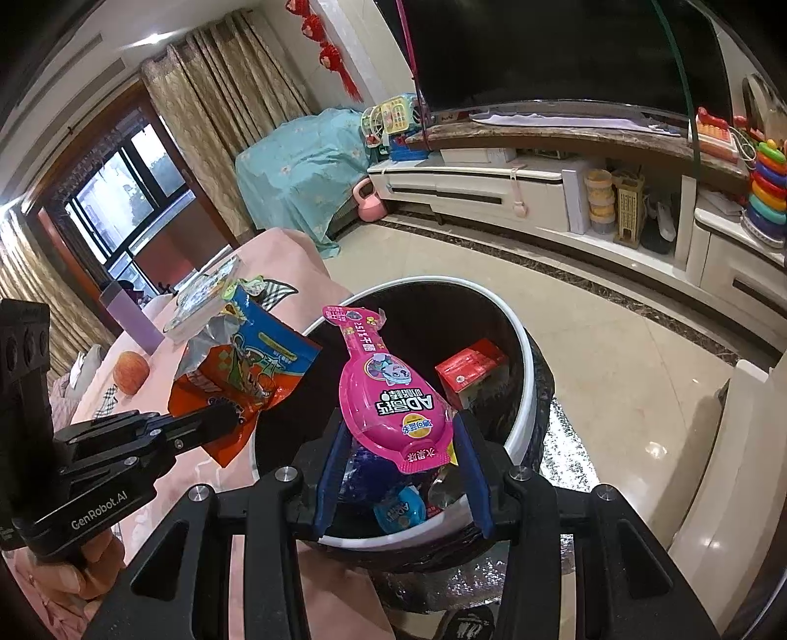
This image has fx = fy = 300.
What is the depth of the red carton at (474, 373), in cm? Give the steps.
Real span ≈ 4.0 cm
Edge pixels: (462, 350), (487, 397)
Span in pixels = √((487 − 462)² + (397 − 350)²) = 53 px
Distance = focal length × real span ÷ span in pixels = 300 × 4.0 ÷ 53 = 22.6 cm
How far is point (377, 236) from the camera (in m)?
1.571
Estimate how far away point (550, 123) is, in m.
0.648
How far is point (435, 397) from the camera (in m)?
0.120
